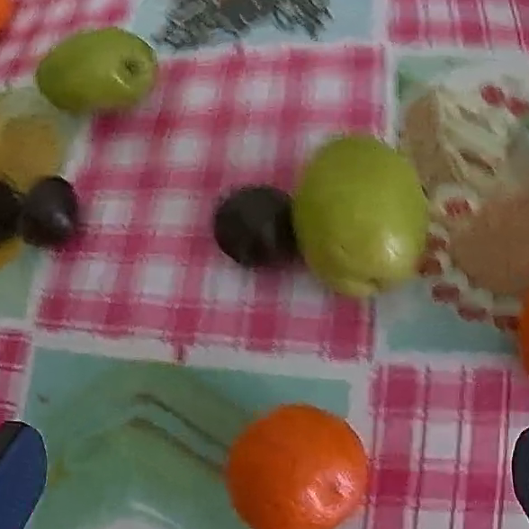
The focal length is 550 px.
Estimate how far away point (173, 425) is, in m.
0.17
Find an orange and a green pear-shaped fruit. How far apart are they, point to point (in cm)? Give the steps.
Orange: at (300, 465), depth ~ 12.6 cm
Green pear-shaped fruit: at (360, 209), depth ~ 14.4 cm
Difference in the image plane ~ 6.5 cm
Depth difference = 14.4 - 12.6 = 1.8 cm
Distance = sqrt(difference in the image plane**2 + depth difference**2) = sqrt(6.5**2 + 1.8**2) = 6.7 cm
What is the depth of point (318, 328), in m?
0.17
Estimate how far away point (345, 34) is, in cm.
20.9
